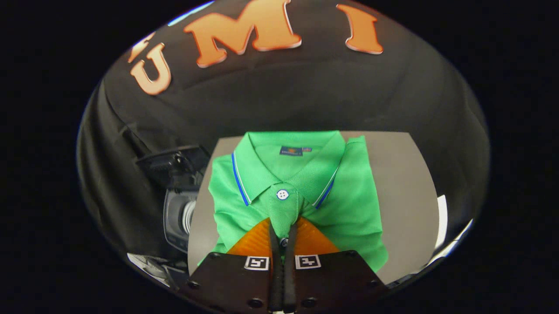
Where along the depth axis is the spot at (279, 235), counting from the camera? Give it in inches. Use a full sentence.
Seen from the camera, the spot at (279, 235) lies at a depth of 4.2 inches.
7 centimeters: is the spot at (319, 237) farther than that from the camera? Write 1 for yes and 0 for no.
1
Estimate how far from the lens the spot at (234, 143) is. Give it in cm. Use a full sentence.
The camera is separated from the spot at (234, 143) by 25.5 centimeters.
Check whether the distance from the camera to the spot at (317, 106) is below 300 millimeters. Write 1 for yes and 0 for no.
0
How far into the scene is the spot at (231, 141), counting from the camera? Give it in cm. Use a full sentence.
Relative to the camera, the spot at (231, 141) sits at a depth of 26.0 centimeters.
